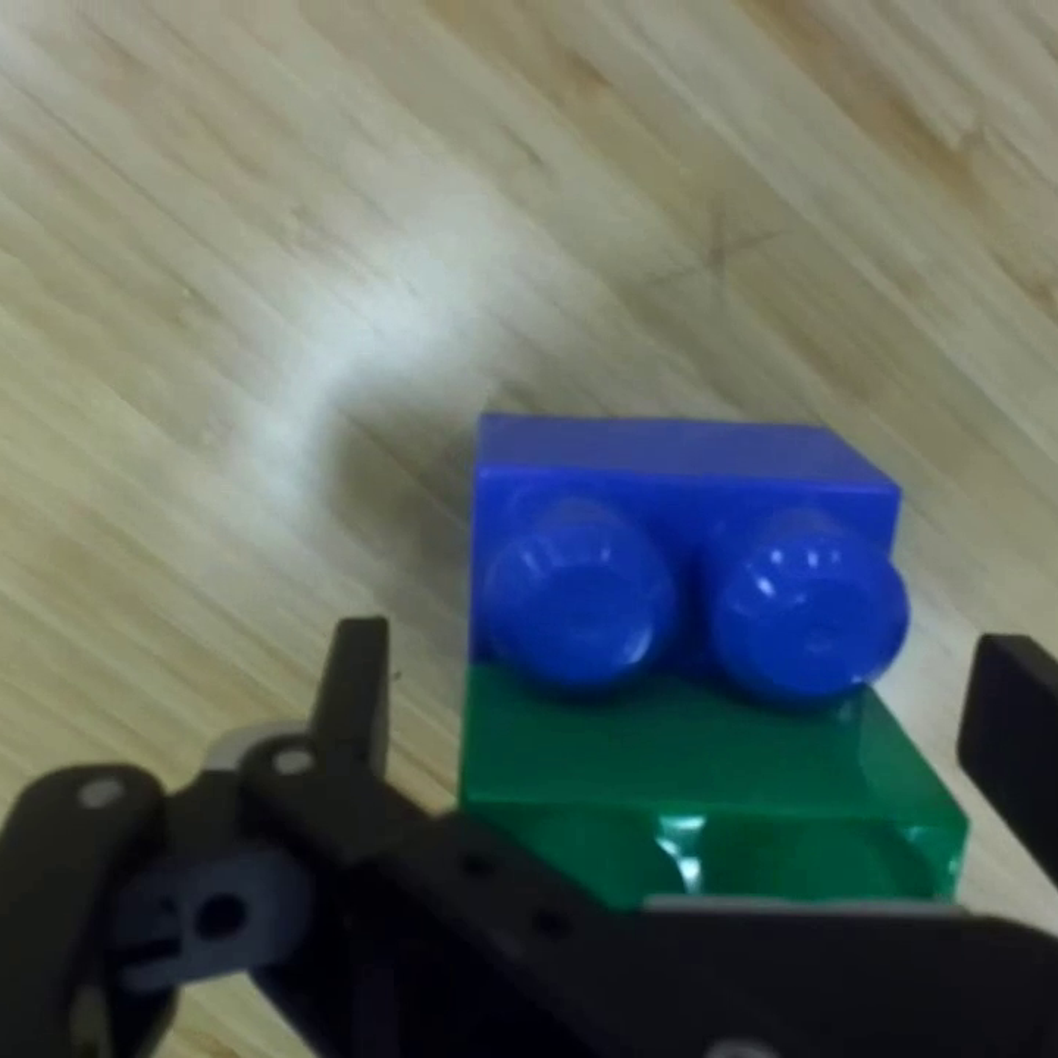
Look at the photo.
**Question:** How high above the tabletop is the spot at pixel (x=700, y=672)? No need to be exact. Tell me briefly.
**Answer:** It's 50 millimetres up.

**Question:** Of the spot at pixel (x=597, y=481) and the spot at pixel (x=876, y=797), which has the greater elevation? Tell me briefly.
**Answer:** It's the spot at pixel (x=876, y=797).

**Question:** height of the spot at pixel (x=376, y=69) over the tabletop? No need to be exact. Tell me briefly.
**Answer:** Its height is 0 millimetres.

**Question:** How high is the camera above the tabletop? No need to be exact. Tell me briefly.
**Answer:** The camera is at 184 millimetres.

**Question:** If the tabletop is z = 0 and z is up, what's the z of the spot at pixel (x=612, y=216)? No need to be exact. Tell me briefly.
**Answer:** It's 0 millimetres up.

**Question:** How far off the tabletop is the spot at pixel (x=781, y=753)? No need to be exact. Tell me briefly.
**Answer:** Its height is 66 millimetres.

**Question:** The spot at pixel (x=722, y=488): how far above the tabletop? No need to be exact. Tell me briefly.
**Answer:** It's 45 millimetres up.

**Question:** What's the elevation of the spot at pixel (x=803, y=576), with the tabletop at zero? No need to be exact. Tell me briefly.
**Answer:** Its height is 59 millimetres.

